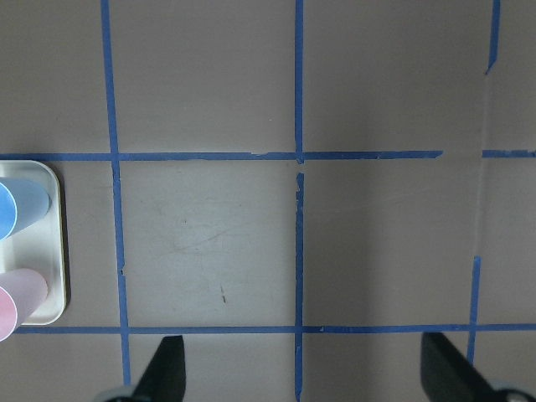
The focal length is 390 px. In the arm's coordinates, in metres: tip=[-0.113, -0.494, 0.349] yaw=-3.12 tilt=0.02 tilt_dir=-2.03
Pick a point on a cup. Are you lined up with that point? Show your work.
Cup: pixel (23, 286)
Where the gripper would land: (279, 219)
Offset right in the picture ≈ -0.317 m
Offset up in the picture ≈ -0.070 m
Picture right, in the arm's axes = (cos(yaw), sin(yaw)) = (cos(-3.12), sin(-3.12)) = (-1.000, -0.022)
Picture up, in the arm's axes = (-sin(yaw), cos(yaw)) = (0.022, -1.000)
Move = offset right × picture right + offset up × picture up = -0.317 × (-1.000, -0.022) + (-0.070) × (0.022, -1.000) = (0.315, 0.077) m
Goal = tip + move = (-0.113, -0.494) + (0.315, 0.077) = (0.202, -0.417) m
Length of the move = √(0.315² + 0.077²) = 0.324 m
Lined up (within 0.02 m)? 0.324 ≥ 0.02, so no
